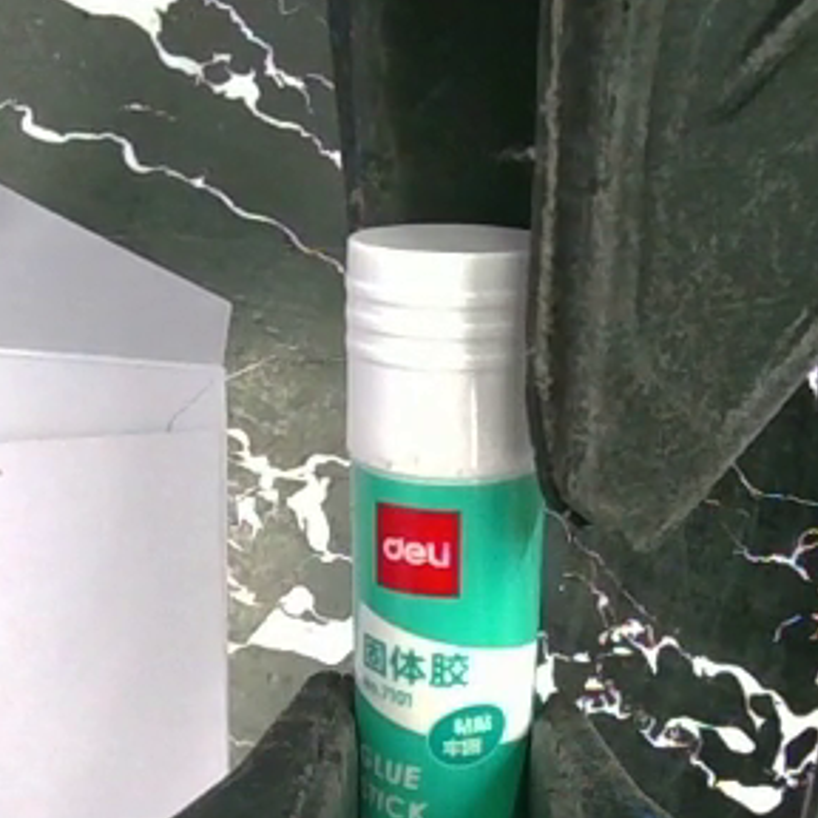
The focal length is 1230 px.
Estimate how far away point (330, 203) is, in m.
0.326
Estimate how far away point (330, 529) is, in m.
0.320
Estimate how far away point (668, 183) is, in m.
0.090
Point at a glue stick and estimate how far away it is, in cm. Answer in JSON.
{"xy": [447, 504], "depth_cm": 11.5}
